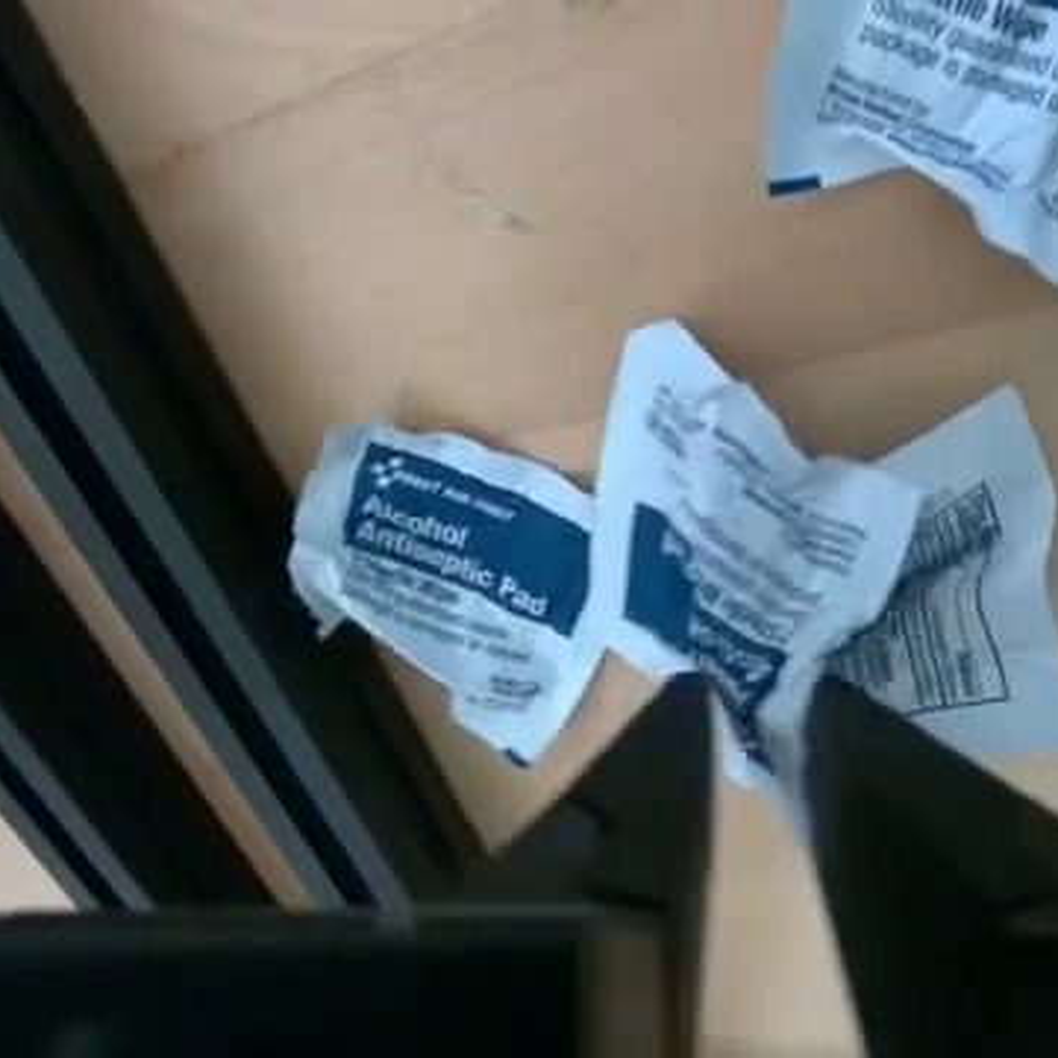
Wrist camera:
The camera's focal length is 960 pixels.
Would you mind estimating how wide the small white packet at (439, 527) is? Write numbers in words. Forty-seven millimetres.
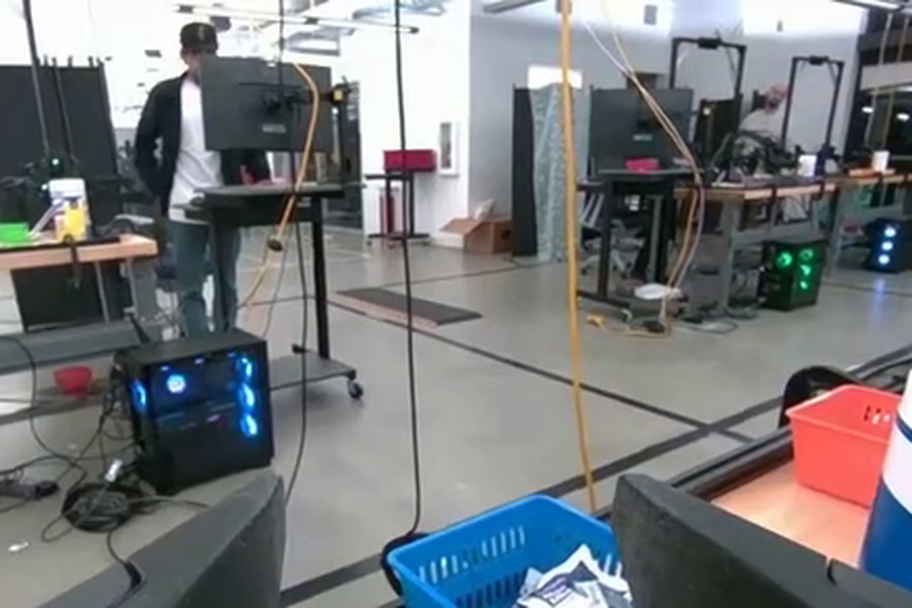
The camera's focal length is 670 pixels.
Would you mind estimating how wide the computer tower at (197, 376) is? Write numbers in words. Four hundred forty-six millimetres.
